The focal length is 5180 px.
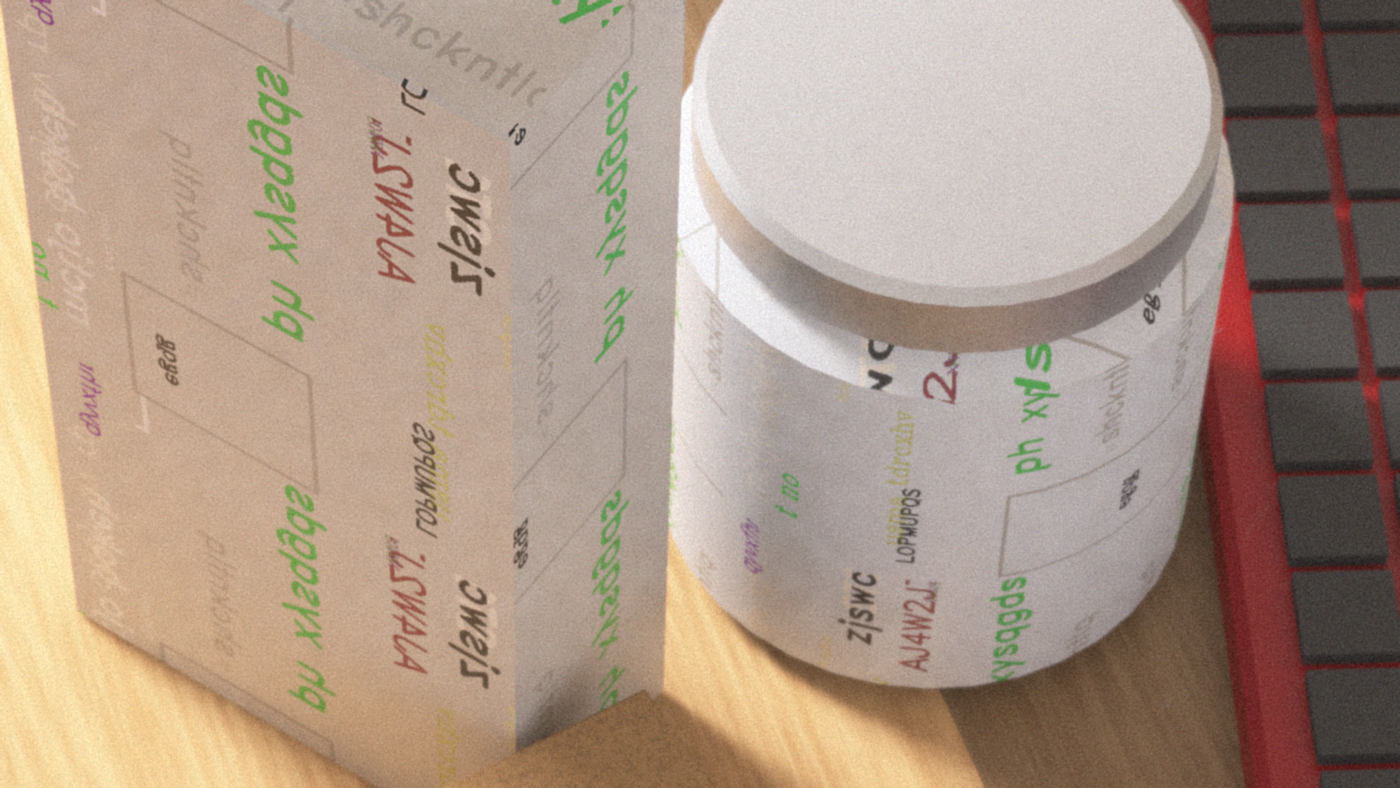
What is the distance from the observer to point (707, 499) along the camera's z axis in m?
0.817

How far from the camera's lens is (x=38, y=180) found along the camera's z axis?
74.8cm

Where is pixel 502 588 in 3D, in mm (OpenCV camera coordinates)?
(-29, 28, 751)

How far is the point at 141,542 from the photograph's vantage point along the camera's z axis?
0.807 meters

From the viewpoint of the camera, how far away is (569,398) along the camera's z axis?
732 mm

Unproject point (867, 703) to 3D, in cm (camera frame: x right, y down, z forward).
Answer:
(2.7, 5.0, 83.0)

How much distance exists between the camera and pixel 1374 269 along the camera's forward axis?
867 mm

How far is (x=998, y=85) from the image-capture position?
77.6cm

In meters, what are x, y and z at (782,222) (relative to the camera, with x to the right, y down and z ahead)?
(0.012, -0.025, 0.759)

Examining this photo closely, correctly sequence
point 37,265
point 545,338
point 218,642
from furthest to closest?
point 218,642 → point 37,265 → point 545,338

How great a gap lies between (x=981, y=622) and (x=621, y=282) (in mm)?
112

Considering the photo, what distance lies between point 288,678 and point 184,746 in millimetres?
24

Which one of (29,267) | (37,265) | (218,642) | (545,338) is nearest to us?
(545,338)

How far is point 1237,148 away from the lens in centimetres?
88.2

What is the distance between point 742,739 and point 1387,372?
125mm

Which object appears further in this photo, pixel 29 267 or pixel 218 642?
pixel 29 267

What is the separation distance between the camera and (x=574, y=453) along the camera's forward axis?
0.744 meters

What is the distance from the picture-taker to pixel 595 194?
0.704 meters

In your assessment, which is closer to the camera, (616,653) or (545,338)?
(545,338)

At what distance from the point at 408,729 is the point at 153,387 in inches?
2.74

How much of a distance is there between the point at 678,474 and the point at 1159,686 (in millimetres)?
85

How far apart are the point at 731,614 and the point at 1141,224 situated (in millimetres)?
111
